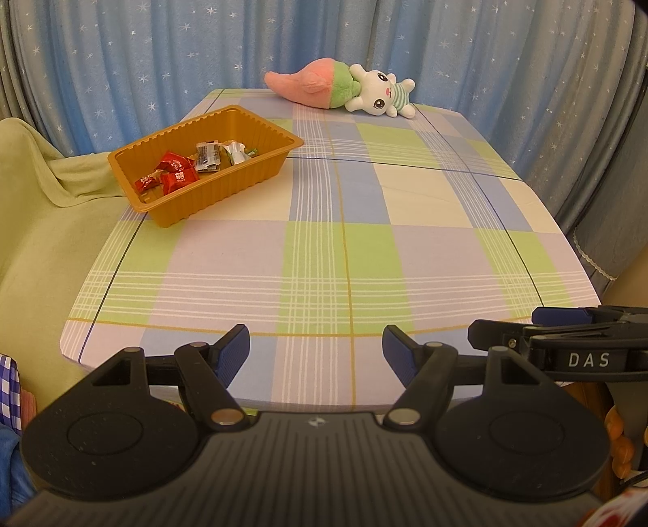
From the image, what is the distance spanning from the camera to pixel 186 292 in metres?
0.325

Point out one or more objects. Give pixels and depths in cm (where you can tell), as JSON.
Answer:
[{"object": "orange plastic tray", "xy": [227, 194], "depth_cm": 43.6}, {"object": "pink carrot", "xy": [344, 89], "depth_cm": 64.1}, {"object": "green-covered seat", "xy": [44, 211]}]

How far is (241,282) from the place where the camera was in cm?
34.2

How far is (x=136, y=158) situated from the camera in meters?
0.439

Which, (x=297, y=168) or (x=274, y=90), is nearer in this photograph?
(x=297, y=168)

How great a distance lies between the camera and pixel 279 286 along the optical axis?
0.344m

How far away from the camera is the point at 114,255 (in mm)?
348

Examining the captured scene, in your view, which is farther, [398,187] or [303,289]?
[398,187]

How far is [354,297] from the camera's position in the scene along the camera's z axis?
341 mm

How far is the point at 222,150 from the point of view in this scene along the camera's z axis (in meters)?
0.520

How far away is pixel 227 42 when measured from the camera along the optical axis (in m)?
0.724

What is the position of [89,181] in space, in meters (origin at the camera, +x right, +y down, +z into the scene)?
(-0.862, -0.289, 0.883)

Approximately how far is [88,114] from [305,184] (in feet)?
3.377

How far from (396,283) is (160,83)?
989 mm

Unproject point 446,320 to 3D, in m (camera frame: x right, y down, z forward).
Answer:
(0.151, 0.074, 0.326)

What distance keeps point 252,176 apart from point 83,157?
921 millimetres

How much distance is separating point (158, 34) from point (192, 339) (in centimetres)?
95.3

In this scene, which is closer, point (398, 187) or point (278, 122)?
point (398, 187)
